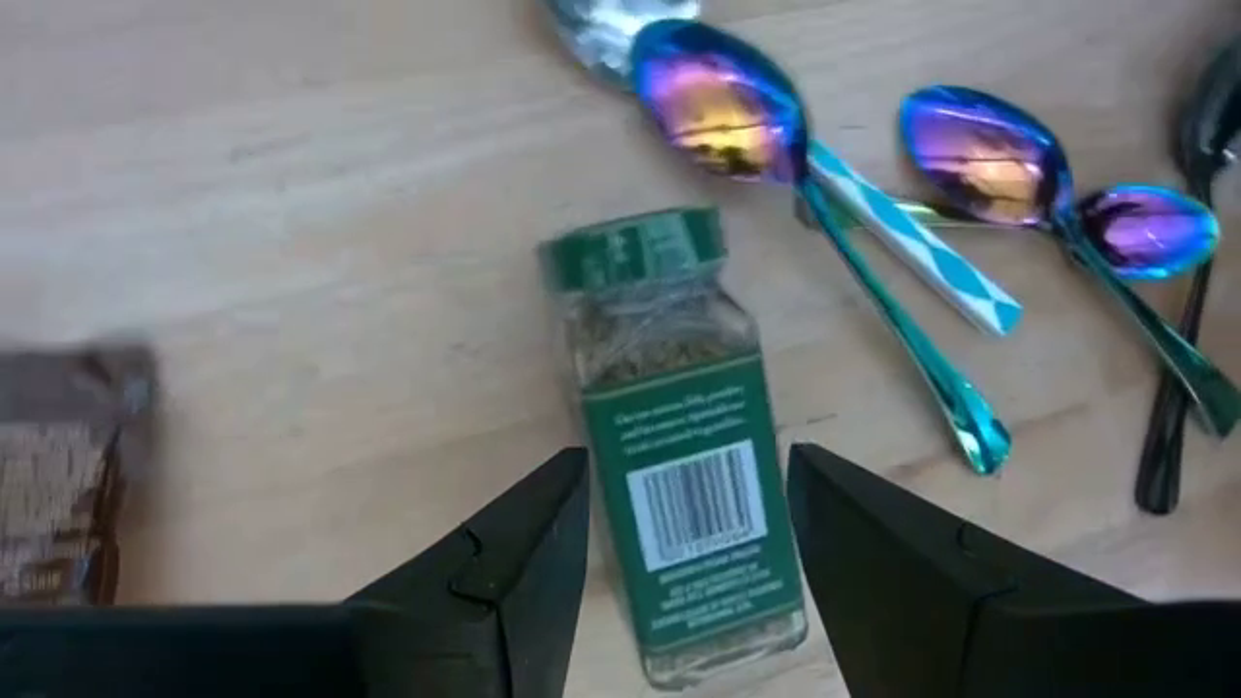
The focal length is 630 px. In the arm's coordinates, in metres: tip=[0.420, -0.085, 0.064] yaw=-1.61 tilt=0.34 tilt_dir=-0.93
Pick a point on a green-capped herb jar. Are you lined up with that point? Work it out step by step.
Green-capped herb jar: pixel (677, 446)
Where the gripper would land: (641, 428)
Gap right in the picture: about 0.008 m
Gap up in the picture: about -0.004 m
Picture right, in the arm's axes = (cos(yaw), sin(yaw)) = (cos(-1.61), sin(-1.61)) = (-0.039, -0.999)
Picture up, in the arm's axes = (-sin(yaw), cos(yaw)) = (0.999, -0.039)
Move = gap right * picture right + gap up * picture up = 0.008 * (-0.039, -0.999) + (-0.004) * (0.999, -0.039) = (-0.004, -0.008) m
Goal = tip + move = (0.420, -0.085) + (-0.004, -0.008) = (0.416, -0.093) m
Length of the move = sqrt((-0.004)^2 + (-0.008)^2) = 0.009 m
Lined up (within 0.02 m)? 0.009 < 0.02, so yes
